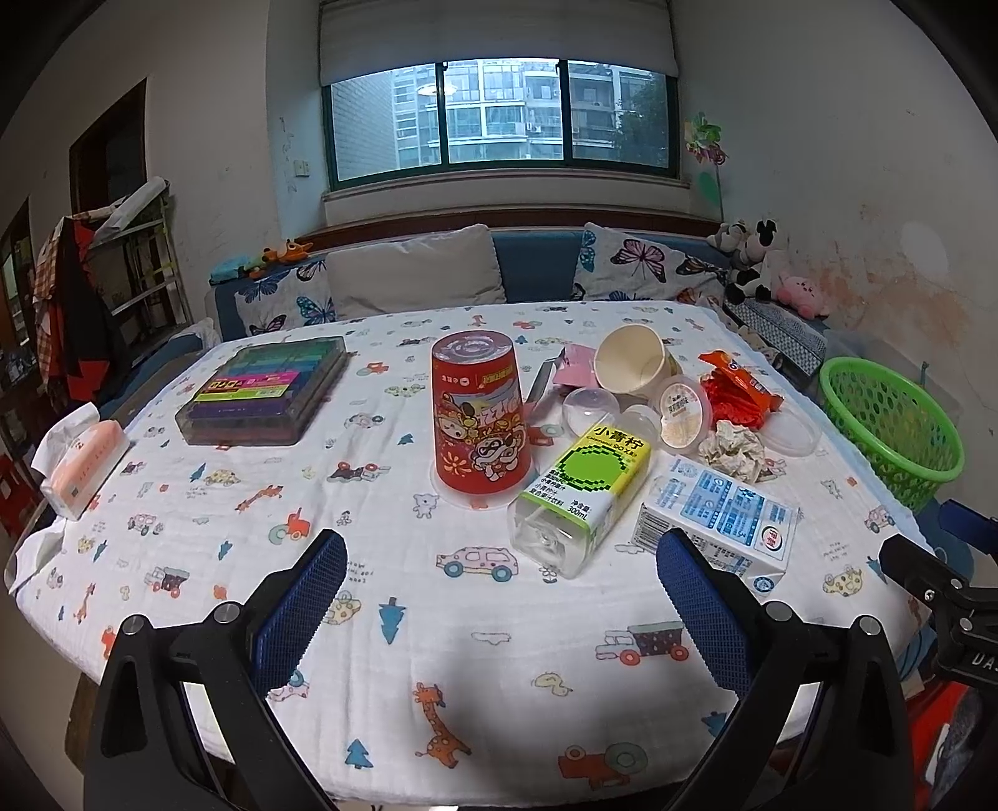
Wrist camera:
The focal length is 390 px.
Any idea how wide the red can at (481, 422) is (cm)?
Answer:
6.6 centimetres
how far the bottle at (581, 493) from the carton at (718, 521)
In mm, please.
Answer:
91 millimetres
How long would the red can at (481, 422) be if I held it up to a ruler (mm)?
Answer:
134 millimetres
